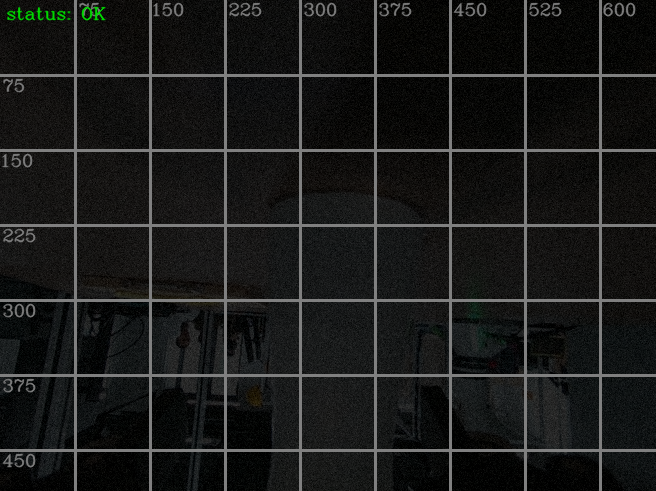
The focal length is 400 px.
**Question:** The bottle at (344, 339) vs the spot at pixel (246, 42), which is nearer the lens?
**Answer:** The spot at pixel (246, 42)

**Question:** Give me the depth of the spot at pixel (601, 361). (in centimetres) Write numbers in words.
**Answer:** One hundred seventy-six centimetres

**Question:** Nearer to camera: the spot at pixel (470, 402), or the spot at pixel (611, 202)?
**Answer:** The spot at pixel (611, 202)

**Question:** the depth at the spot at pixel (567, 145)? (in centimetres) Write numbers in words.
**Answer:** Eleven centimetres

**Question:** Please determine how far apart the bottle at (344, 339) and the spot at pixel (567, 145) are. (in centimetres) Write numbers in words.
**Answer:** Nine centimetres

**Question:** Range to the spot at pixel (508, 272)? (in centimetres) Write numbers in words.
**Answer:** Thirty-two centimetres

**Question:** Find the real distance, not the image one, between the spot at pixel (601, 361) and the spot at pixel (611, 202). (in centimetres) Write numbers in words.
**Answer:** Two hundred four centimetres

